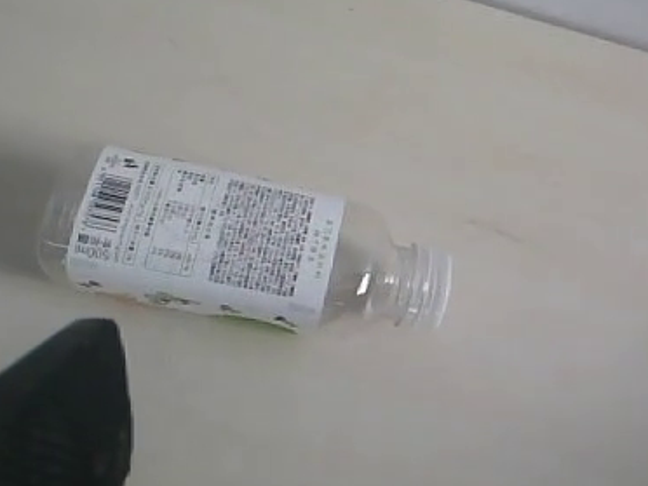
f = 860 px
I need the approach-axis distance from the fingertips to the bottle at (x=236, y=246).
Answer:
23.2 cm
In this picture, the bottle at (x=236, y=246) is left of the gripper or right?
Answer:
Left
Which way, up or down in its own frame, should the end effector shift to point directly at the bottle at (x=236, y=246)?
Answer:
Down
